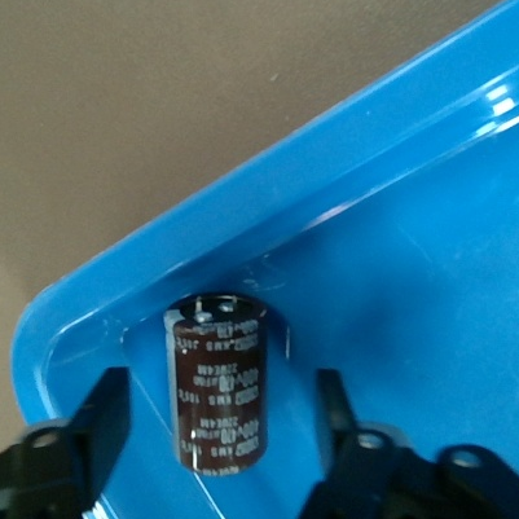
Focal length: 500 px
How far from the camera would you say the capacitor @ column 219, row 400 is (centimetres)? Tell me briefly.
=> I'd estimate 13.9 cm.
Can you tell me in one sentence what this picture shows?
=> A dark brown cylindrical capacitor with pale printing lies in the corner of a shiny blue plastic tray on a brownish surface, with black gripper fingers reaching in from the bottom of the view.
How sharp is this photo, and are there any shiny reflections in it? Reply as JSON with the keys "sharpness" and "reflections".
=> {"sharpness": "slightly soft", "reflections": true}
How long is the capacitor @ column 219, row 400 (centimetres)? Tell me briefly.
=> I make the capacitor @ column 219, row 400 about 5.2 cm.
